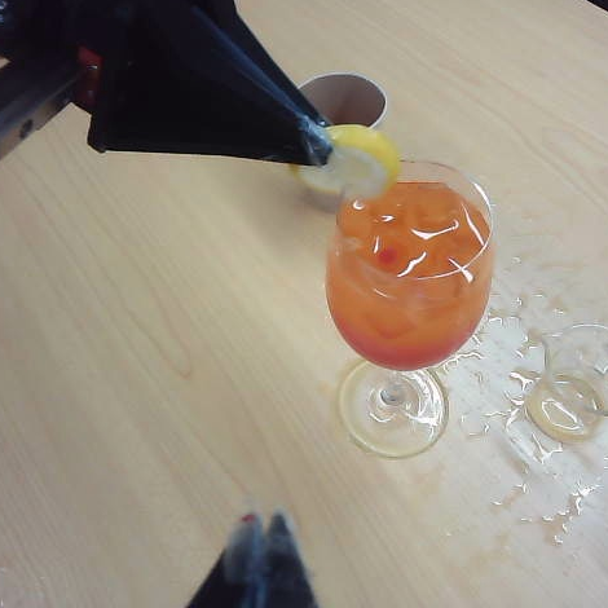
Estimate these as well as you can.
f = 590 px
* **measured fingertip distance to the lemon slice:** 159 mm
